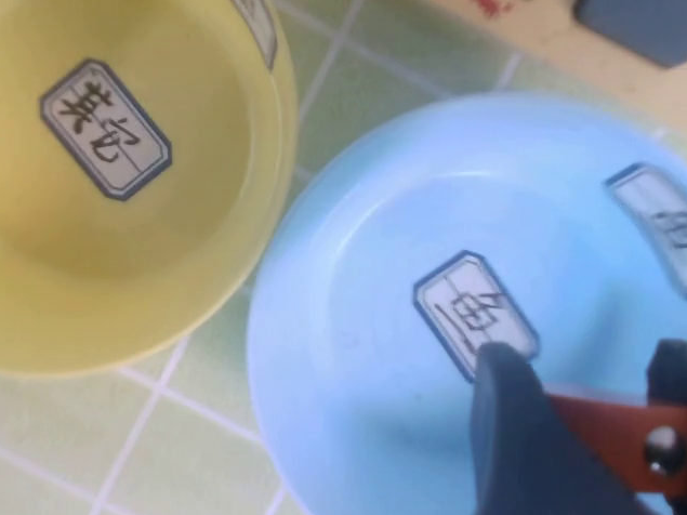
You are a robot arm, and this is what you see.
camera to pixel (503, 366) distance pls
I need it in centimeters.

10.2 cm

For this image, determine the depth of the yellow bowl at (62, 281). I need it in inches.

7.5 in

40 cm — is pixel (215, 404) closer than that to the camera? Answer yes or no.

yes

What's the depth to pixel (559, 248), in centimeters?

19.9 cm

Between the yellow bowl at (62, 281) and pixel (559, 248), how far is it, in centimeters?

14.8 cm

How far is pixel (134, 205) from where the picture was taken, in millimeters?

198 mm

